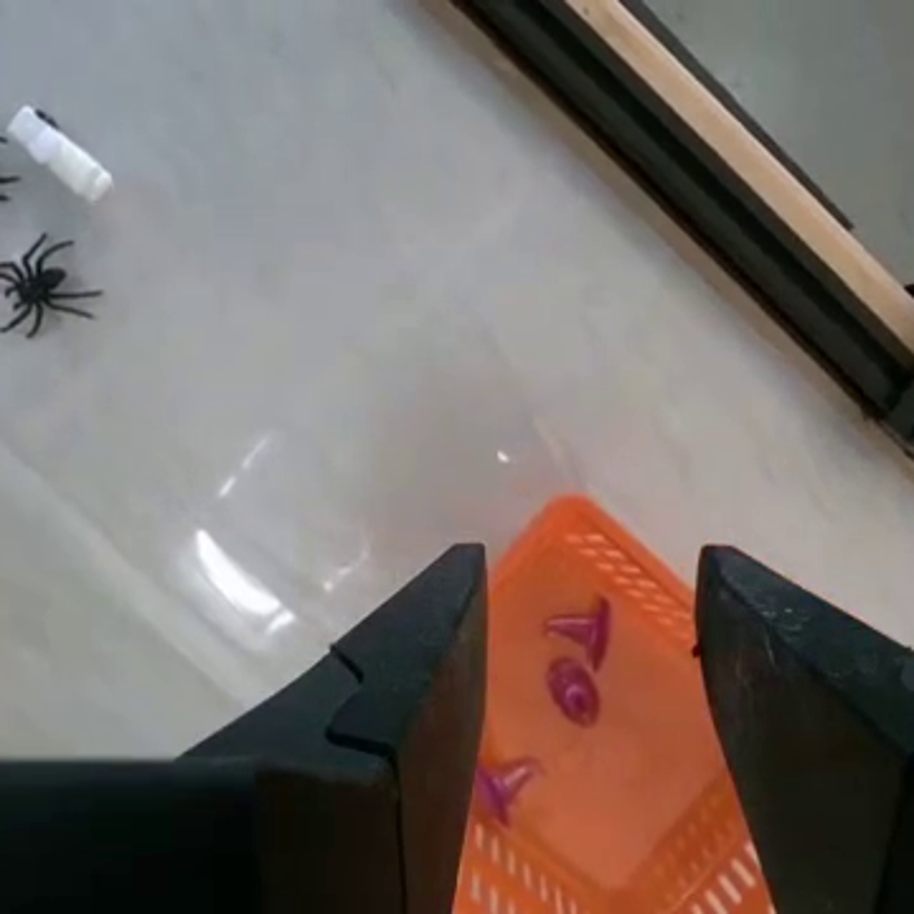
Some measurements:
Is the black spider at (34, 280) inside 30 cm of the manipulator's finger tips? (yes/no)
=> yes
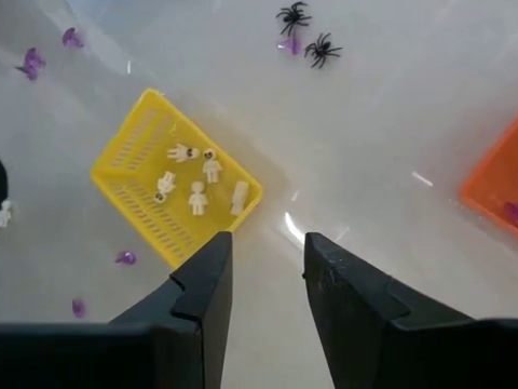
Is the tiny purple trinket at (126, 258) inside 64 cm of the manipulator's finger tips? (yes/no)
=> yes
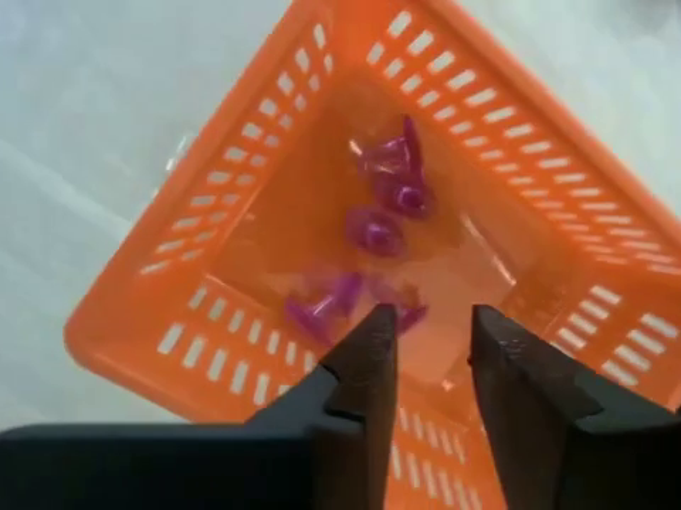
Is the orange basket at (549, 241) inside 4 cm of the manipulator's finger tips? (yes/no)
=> no
